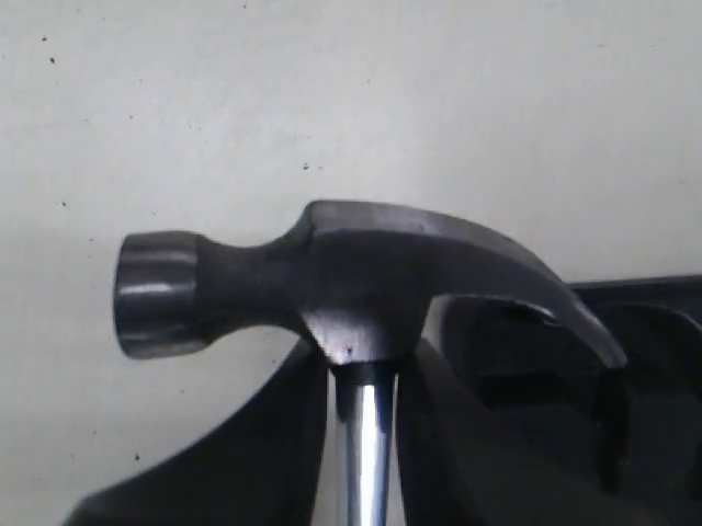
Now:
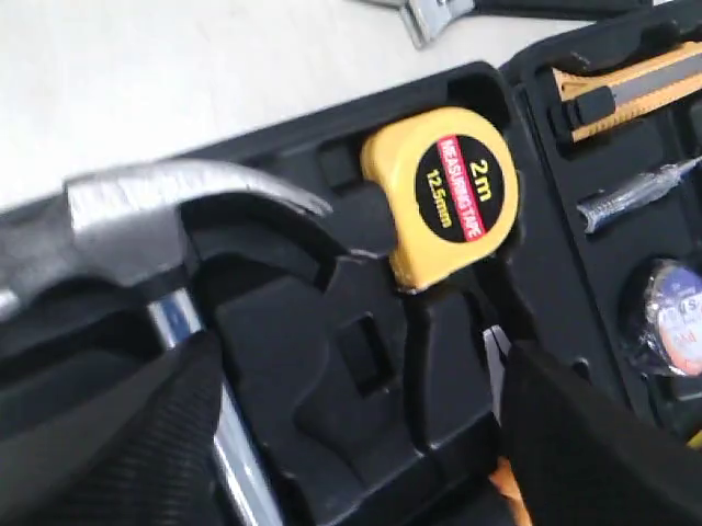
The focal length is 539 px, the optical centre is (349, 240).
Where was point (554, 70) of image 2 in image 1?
out of view
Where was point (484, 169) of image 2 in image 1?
out of view
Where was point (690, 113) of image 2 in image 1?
out of view
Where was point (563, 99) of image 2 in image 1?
out of view
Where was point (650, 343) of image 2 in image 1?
out of view
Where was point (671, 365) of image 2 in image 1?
out of view
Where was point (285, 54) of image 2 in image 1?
out of view
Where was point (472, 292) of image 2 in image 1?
out of view
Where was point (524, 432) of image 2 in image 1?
on the gripper
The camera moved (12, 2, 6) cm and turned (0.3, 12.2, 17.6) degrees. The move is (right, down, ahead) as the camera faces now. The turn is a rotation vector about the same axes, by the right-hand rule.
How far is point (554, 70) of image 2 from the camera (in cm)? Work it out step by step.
Match in image 1: out of view, so can't triangulate
Depth by eye ≈ 24.2 cm
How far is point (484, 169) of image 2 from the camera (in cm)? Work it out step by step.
Match in image 1: out of view, so can't triangulate
Depth by eye ≈ 20.3 cm
